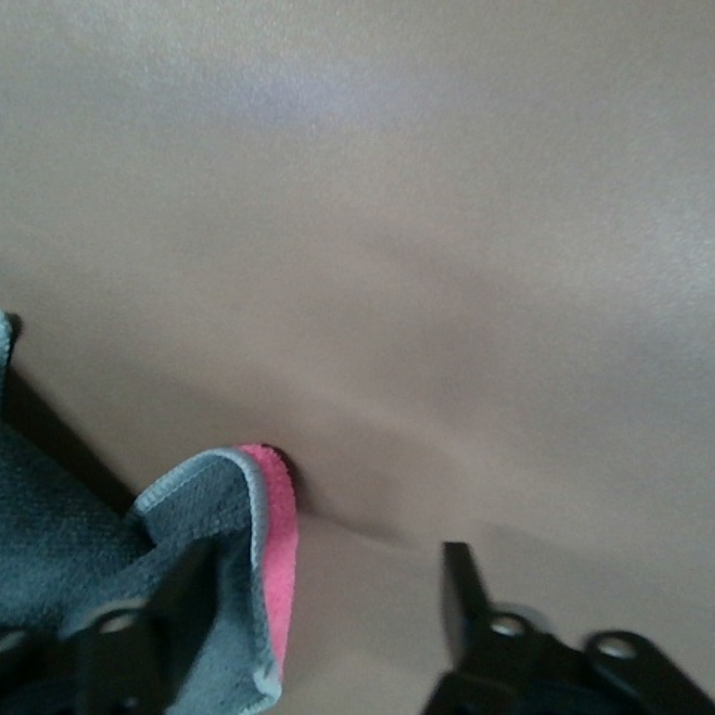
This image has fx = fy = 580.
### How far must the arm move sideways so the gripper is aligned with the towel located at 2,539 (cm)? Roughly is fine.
Left 9 cm

